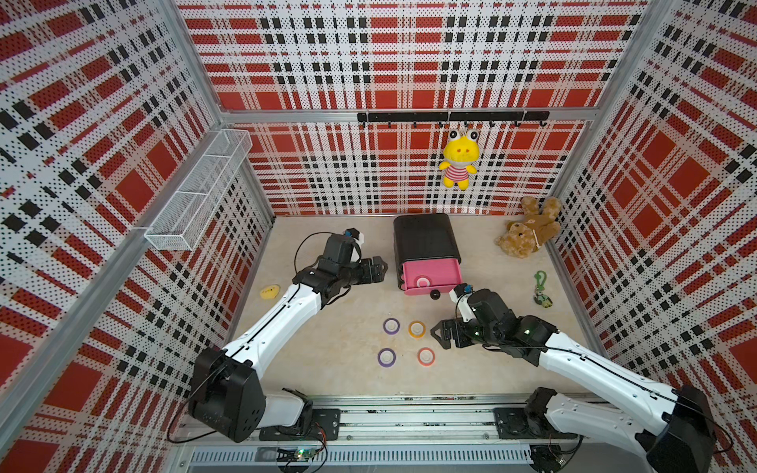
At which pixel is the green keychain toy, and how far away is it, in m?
(541, 275), 1.050 m
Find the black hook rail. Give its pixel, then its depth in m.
(364, 118), 0.903 m
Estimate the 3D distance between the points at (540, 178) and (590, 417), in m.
0.86
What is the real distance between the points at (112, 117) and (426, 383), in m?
0.96
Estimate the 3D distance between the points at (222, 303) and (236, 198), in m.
0.38
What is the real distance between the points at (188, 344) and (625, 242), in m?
1.27
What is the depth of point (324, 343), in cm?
89.8
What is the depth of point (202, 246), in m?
0.86
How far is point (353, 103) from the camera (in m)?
0.91
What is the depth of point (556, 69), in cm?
83.0
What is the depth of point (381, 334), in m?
0.91
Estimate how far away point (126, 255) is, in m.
0.58
